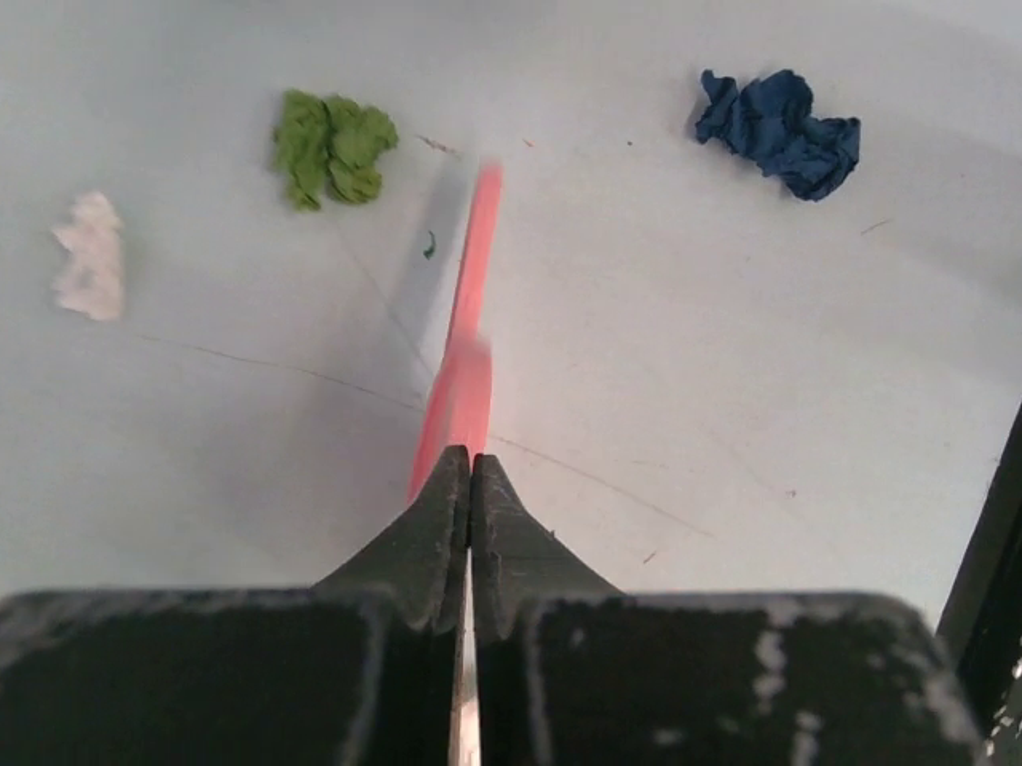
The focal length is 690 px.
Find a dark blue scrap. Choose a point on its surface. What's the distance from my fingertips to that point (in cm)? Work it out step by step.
Where the fingertips would meet: pixel (473, 467), depth ≈ 14.9 cm
Dark blue scrap: pixel (799, 147), depth ≈ 27.7 cm
Ahead = object depth - fingertip depth = 27.7 - 14.9 = 12.8 cm
Right of the fingertips ≈ 13.1 cm
Down from the fingertips ≈ -11.4 cm
Distance = sqrt(ahead^2 + right^2 + down^2) = sqrt(12.8^2 + 13.1^2 + (-11.4)^2) = 21.6 cm
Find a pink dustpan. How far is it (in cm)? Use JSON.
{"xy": [460, 391], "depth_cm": 28.5}
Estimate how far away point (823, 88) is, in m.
0.296
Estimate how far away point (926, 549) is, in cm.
27.4
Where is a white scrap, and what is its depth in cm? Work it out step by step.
Position in the image: (90, 283)
Edges: (86, 194), (89, 316)
Span in pixels = sqrt((89 - 86)^2 + (316 - 194)^2) = 122 px
Actual span ≈ 5.5 cm
Distance = focal length * actual span / span in pixels = 690 * 5.5 / 122 = 31.1 cm
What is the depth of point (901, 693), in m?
0.033
